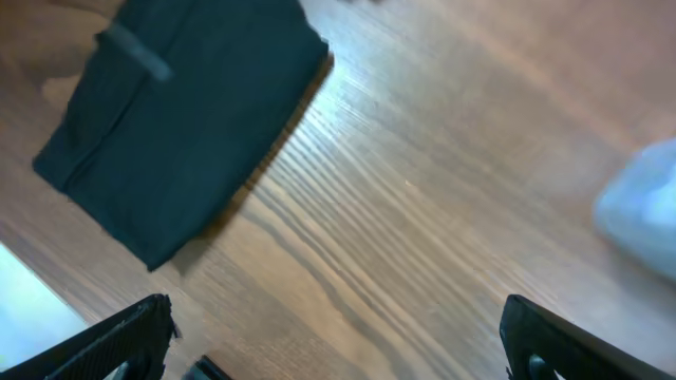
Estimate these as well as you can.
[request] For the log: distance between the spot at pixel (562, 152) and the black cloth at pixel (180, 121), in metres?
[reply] 0.303 metres
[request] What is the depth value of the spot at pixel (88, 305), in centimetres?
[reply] 32.4 centimetres
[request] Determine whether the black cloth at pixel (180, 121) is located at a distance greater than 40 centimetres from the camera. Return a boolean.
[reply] false
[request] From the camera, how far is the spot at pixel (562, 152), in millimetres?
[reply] 271 millimetres
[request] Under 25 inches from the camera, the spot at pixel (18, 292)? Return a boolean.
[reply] true
